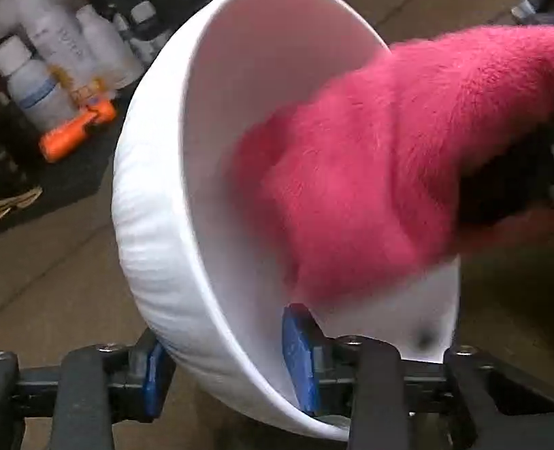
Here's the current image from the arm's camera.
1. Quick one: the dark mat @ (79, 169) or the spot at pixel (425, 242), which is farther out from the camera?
dark mat @ (79, 169)
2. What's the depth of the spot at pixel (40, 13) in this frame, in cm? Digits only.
34.6
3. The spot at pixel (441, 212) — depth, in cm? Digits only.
11.1
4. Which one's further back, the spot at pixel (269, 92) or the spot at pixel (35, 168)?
spot at pixel (35, 168)
